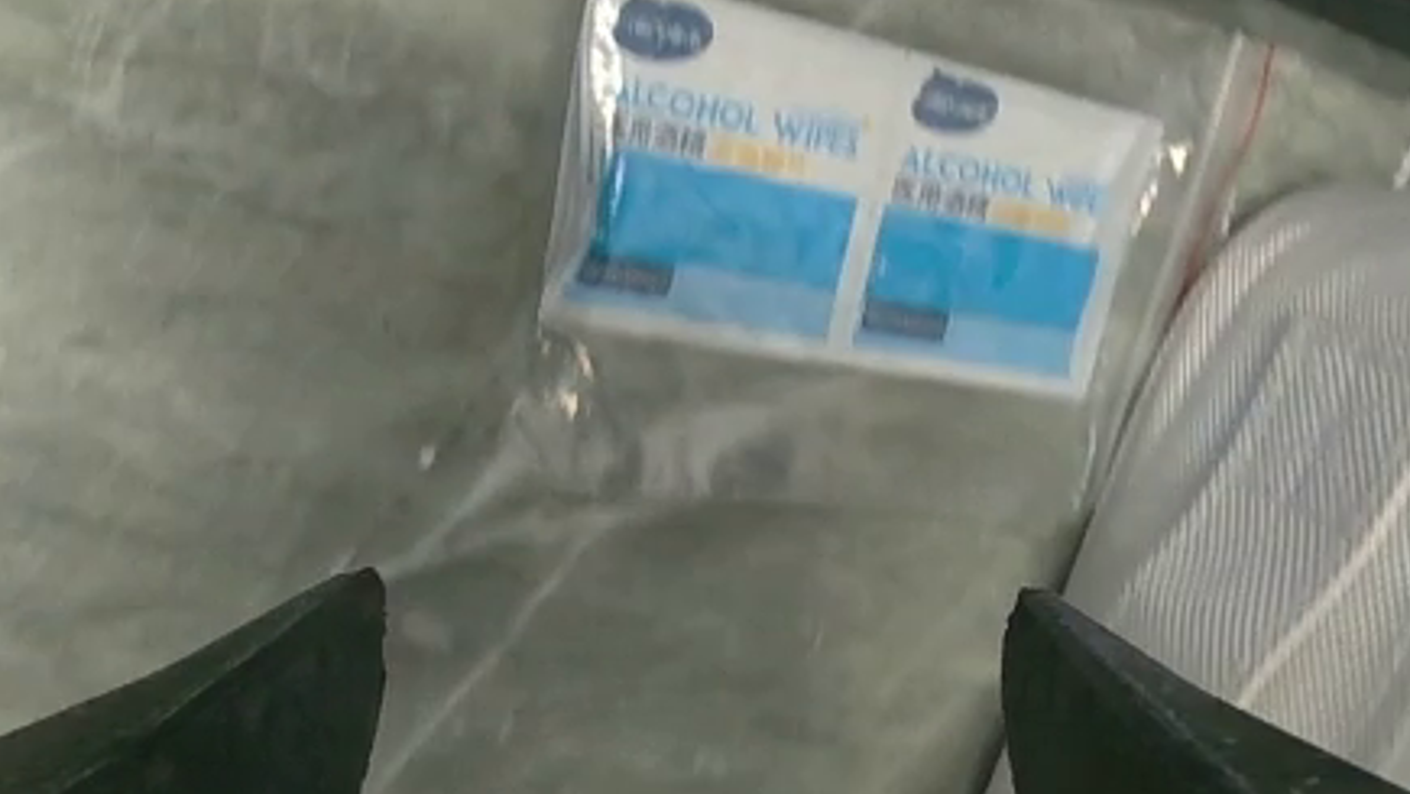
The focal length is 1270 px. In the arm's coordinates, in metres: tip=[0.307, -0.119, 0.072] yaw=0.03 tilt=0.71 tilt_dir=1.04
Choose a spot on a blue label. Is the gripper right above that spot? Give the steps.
Blue label: pixel (662, 30)
Where the gripper would land: (551, 469)
Gap right in the image: about 0.015 m
Gap up in the image: about 0.066 m
Image right, in the arm's axes = (cos(yaw), sin(yaw)) = (cos(0.03), sin(0.03)) = (1.000, 0.030)
Image up, in the arm's axes = (-sin(yaw), cos(yaw)) = (-0.030, 1.000)
Move = gap right * image right + gap up * image up = 0.015 * (1.000, 0.030) + 0.066 * (-0.030, 1.000) = (0.013, 0.066) m
Target = tip + move = (0.307, -0.119) + (0.013, 0.066) = (0.320, -0.053) m
Distance to move = sqrt(0.013^2 + 0.066^2) = 0.067 m
Lined up (within 0.02 m)? 0.067 >= 0.02, so no
